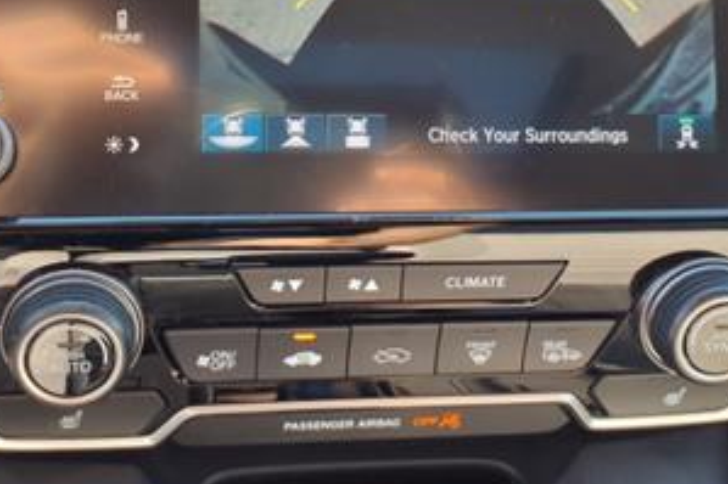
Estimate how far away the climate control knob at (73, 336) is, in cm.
34.6
